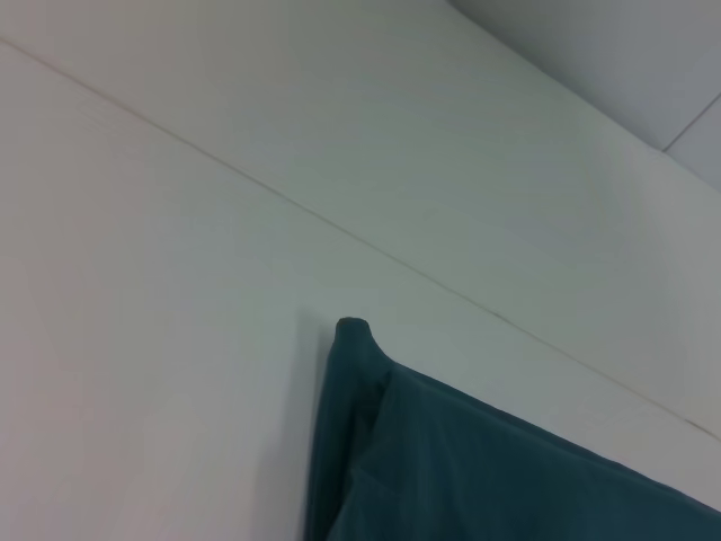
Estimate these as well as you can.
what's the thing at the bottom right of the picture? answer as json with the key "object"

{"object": "folded cloth"}

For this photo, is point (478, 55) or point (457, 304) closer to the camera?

point (457, 304)

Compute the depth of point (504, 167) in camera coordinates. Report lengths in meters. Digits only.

0.553

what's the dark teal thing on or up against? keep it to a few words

a plain whitish surface

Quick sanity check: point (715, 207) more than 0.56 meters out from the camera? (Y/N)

Y

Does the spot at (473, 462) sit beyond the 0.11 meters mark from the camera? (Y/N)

Y

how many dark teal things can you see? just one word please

one

